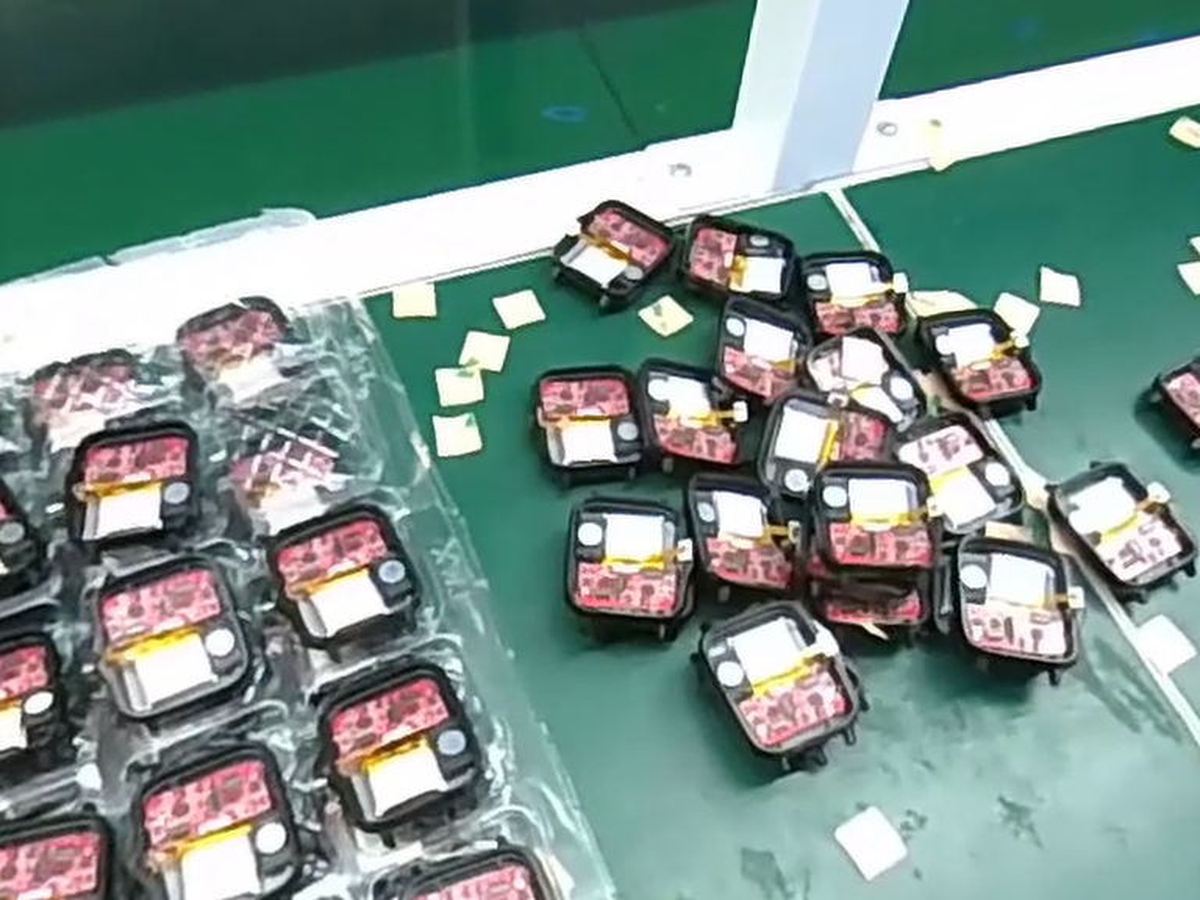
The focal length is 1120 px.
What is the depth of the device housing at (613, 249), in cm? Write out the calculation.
Opposite edges: (661, 222), (600, 311)
Actual span: about 4.2 cm
Apparent span = sqrt((661 - 600)^2 + (311 - 222)^2) = 108 px
Depth = focal length * actual span / apparent span = 1120 * 4.2 / 108 = 43.6 cm
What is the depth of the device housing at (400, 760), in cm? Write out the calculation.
Opposite edges: (374, 674), (421, 819)
Actual span: about 4.2 cm
Apparent span = sqrt((421 - 374)^2 + (819 - 674)^2) = 152 px
Depth = focal length * actual span / apparent span = 1120 * 4.2 / 152 = 30.9 cm
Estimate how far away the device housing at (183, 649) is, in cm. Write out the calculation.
Opposite edges: (99, 667), (238, 614)
Actual span: about 4.2 cm
Apparent span = sqrt((238 - 99)^2 + (667 - 614)^2) = 149 px
Depth = focal length * actual span / apparent span = 1120 * 4.2 / 149 = 31.6 cm
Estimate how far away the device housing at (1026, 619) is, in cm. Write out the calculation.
Opposite edges: (1051, 549), (1052, 684)
Actual span: about 4.2 cm
Apparent span = sqrt((1052 - 1051)^2 + (684 - 549)^2) = 135 px
Depth = focal length * actual span / apparent span = 1120 * 4.2 / 135 = 34.8 cm
